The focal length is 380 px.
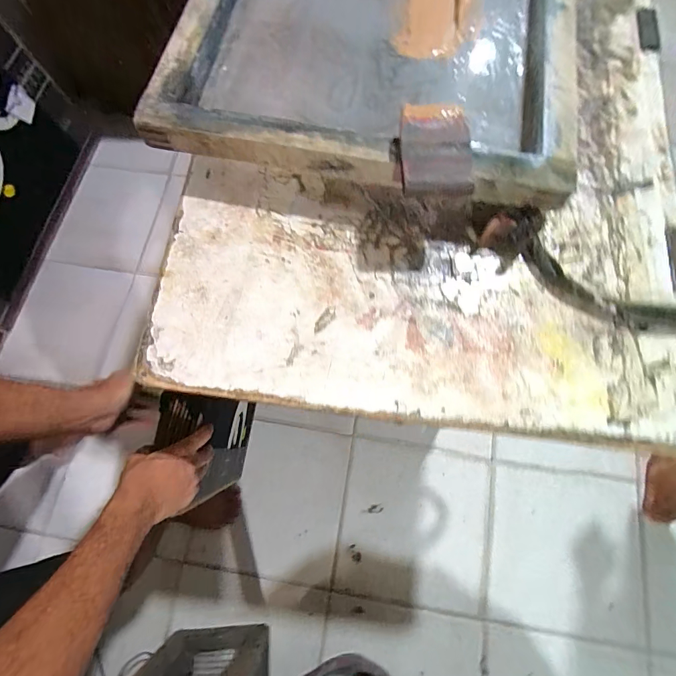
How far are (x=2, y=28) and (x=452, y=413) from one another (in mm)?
1557

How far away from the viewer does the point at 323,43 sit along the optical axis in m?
0.494

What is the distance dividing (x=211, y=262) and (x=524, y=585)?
1126 millimetres

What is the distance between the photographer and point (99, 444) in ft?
3.595

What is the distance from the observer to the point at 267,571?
1017 mm

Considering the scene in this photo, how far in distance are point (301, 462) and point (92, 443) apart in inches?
23.79

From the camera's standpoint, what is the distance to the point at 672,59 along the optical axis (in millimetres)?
1502

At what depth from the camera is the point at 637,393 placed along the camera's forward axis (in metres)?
0.390

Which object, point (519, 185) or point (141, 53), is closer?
point (519, 185)

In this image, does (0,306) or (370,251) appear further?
(0,306)

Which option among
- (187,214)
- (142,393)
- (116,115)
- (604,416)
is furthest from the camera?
(116,115)

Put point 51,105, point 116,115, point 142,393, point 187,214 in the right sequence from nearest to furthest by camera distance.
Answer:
point 187,214 → point 142,393 → point 51,105 → point 116,115

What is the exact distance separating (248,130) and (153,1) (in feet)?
3.818

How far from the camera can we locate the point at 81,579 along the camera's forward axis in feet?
1.089

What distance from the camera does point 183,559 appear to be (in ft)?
3.359

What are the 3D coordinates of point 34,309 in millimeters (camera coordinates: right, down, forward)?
(-1005, -94, 1248)

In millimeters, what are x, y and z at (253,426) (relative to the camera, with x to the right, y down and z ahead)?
(-251, 261, 1116)

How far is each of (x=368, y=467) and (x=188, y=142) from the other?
0.929 m

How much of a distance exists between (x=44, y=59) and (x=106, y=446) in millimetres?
1394

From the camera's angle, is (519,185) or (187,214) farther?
(187,214)

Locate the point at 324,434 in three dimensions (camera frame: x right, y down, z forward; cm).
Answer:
(-3.9, 28.4, 111.4)

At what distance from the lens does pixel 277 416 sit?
1.123 m

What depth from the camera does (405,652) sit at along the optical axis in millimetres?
961
